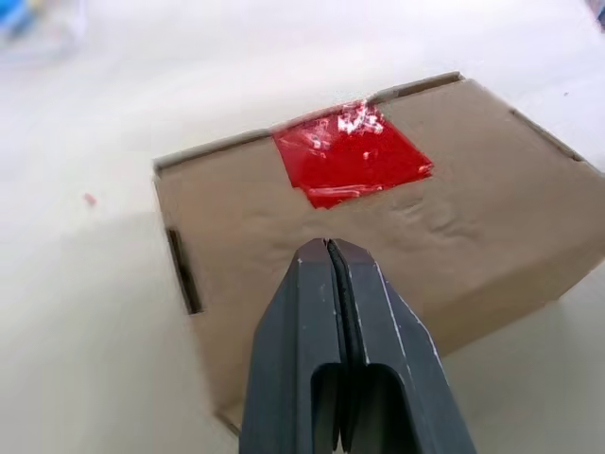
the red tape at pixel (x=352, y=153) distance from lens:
13 cm
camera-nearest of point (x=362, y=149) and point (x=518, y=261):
Point (x=518, y=261)
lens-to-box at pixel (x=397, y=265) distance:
11 cm
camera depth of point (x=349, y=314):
7 cm
